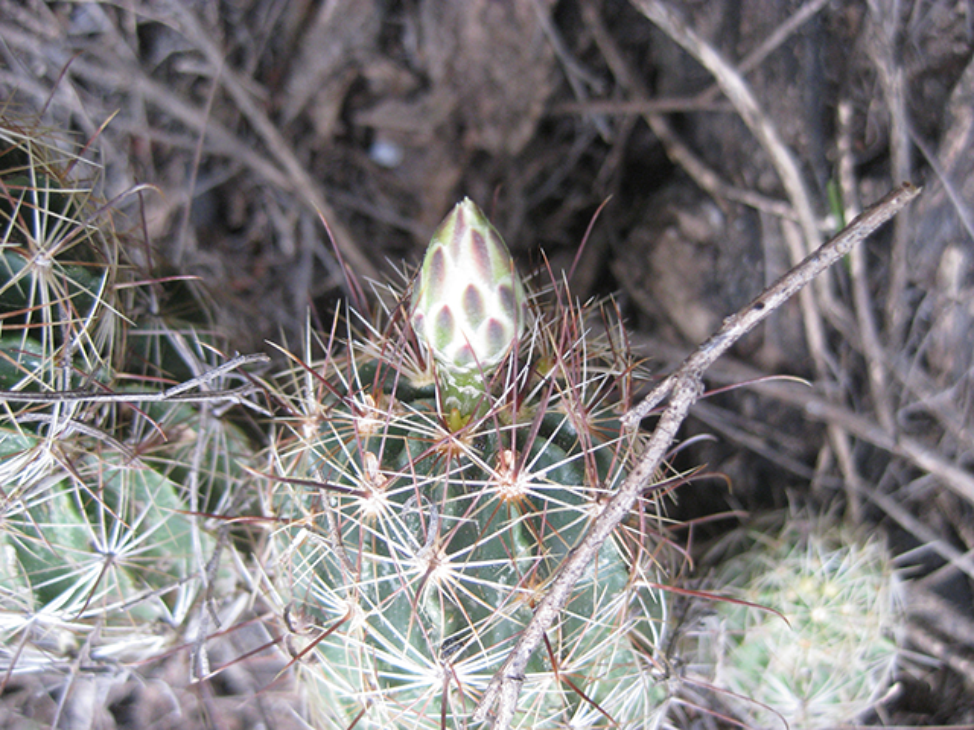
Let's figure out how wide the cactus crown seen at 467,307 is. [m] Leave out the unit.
0.012
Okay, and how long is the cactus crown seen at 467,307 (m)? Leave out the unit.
0.025
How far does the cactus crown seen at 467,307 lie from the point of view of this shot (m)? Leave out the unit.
0.100
